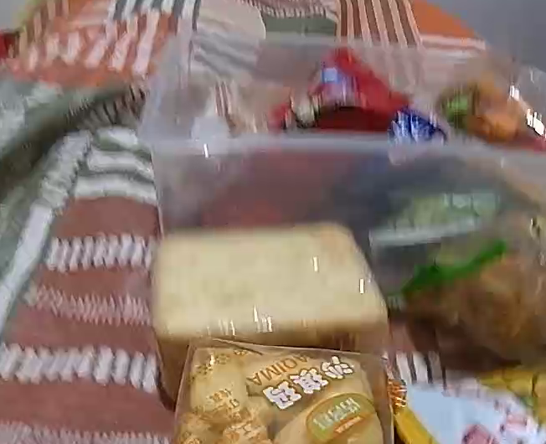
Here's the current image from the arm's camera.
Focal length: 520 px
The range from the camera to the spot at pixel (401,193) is 19 cm.
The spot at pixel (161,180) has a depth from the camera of 18 cm.
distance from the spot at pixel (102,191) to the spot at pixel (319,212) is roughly 13 cm
